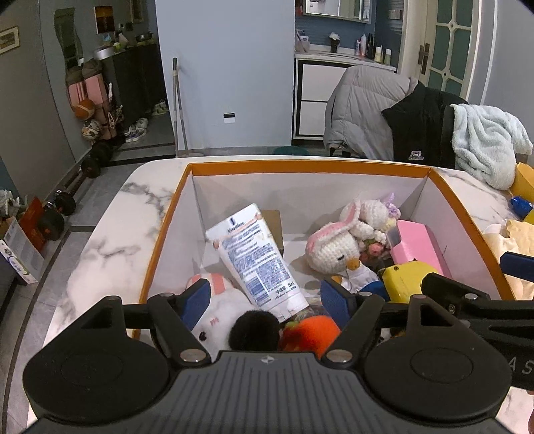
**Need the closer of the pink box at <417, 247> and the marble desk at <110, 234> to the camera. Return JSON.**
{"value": "pink box"}

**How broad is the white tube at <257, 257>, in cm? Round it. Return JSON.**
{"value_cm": 5}

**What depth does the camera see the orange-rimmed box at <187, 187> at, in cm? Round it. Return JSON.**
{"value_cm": 25}

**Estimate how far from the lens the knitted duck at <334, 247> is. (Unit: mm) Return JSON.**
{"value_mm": 256}

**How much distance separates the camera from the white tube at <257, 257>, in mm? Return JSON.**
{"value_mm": 233}

